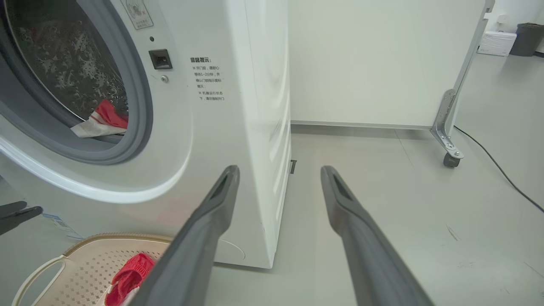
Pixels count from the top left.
the white wheeled partition near <382, 63> → the spot at <406, 126> length:
27.5 centimetres
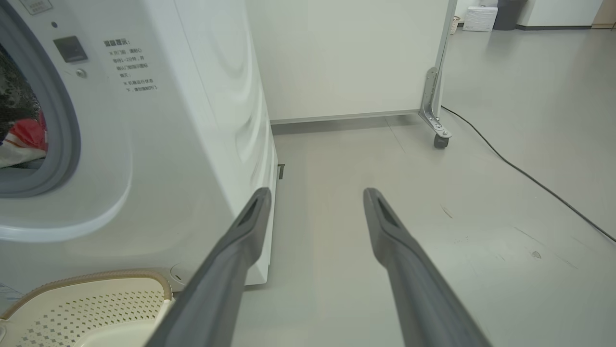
the cream basket near <121, 276> → the wheeled white partition near <435, 97> length:
103.9 centimetres
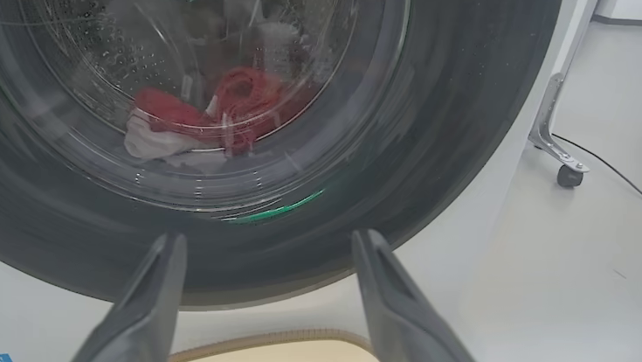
the red clothes near <227, 110> → the spot at <329, 105> length:
9.4 centimetres
